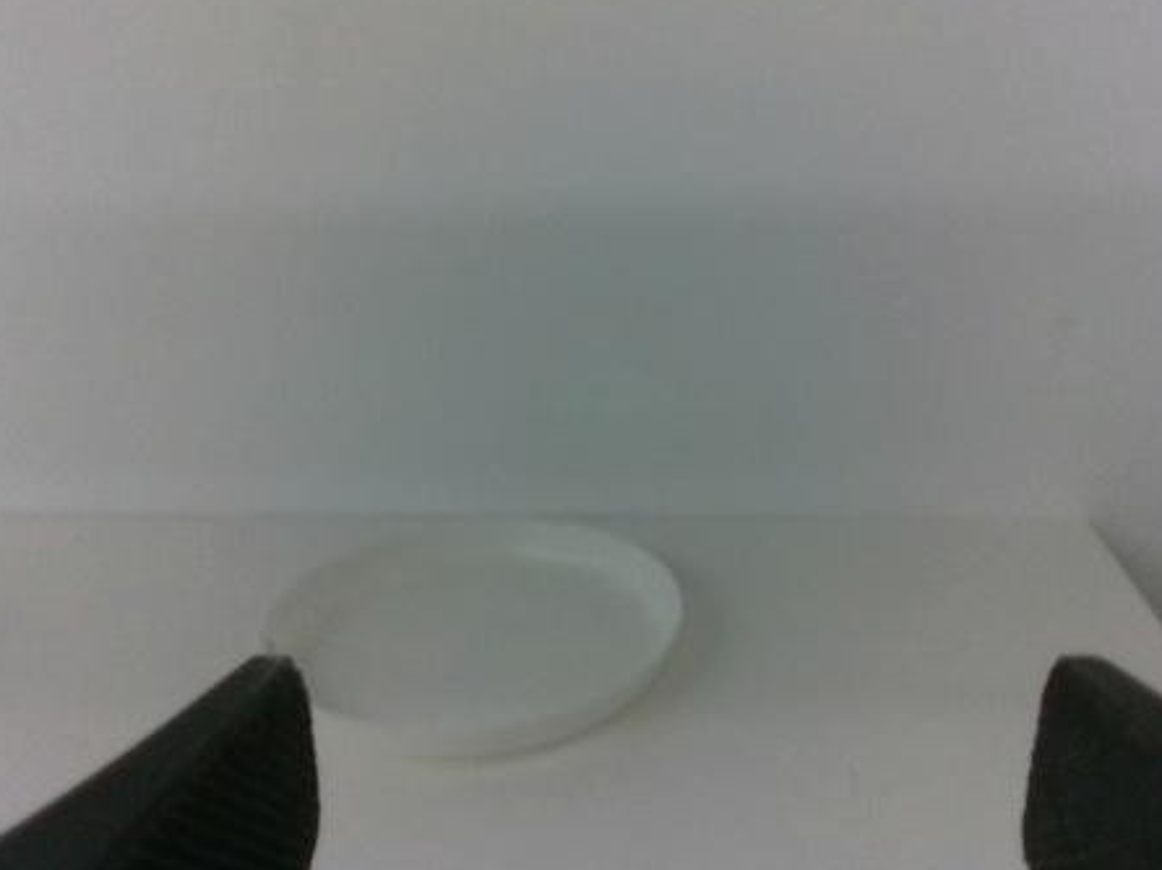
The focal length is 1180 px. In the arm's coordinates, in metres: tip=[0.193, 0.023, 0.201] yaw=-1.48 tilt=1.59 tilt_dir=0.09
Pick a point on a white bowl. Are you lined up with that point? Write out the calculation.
White bowl: at (480, 626)
Where the gripper would land if it went straight down: below the picture
Gap right in the picture ~ -0.068 m
Gap up in the picture ~ 0.393 m
Picture right, in the arm's axes = (cos(yaw), sin(yaw)) = (cos(-1.48), sin(-1.48)) = (0.091, -0.996)
Picture up, in the arm's axes = (-sin(yaw), cos(yaw)) = (0.996, 0.091)
Move = gap right * picture right + gap up * picture up = -0.068 * (0.091, -0.996) + 0.393 * (0.996, 0.091) = (0.385, 0.103) m
New position = tip + move = (0.193, 0.023) + (0.385, 0.103) = (0.578, 0.126) m
Length of the move = sqrt(0.385**2 + 0.103**2) = 0.399 m
Lined up (within 0.02 m)? 0.399 >= 0.02, so no
